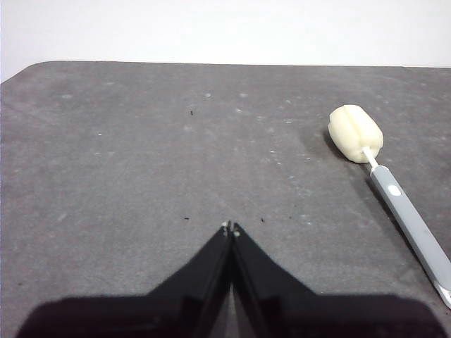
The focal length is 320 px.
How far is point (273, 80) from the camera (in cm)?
65.7
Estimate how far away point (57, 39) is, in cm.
68.5
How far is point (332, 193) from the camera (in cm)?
35.0
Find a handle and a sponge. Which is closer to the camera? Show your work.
Handle: at (435, 263), depth ~ 26.0 cm
Sponge: at (353, 130), depth ~ 39.1 cm
Compare the depths: 26.0 < 39.1
Closer to the camera: handle
